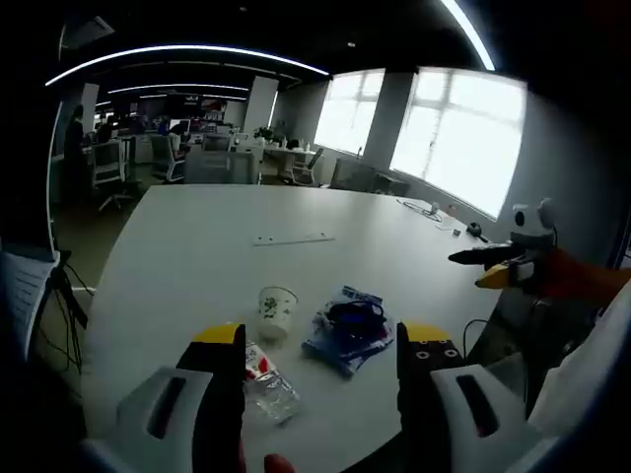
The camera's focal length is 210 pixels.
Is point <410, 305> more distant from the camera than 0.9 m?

No.

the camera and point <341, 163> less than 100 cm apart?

No.

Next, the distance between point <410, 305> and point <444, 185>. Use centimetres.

242.1 cm.

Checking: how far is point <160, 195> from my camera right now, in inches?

28.4 in.

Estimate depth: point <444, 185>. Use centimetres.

232.1 cm.

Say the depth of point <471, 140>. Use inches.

74.4 in.

